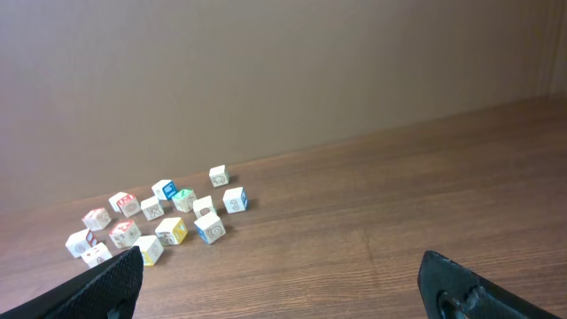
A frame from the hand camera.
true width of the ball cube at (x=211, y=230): 0.032 m.
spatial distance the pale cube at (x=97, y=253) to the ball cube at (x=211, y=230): 0.166 m.
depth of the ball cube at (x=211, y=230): 0.407 m.
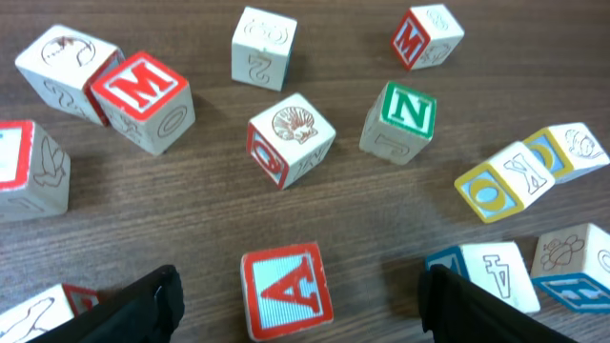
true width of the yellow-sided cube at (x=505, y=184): 0.029 m.
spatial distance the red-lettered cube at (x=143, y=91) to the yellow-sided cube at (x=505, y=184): 0.178 m.
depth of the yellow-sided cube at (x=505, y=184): 0.155 m.
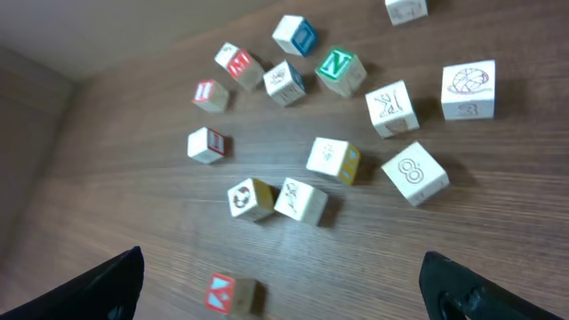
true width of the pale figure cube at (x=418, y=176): 0.029 m.
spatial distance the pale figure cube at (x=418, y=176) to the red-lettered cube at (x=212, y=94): 0.260 m.
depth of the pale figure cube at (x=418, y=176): 0.190 m.
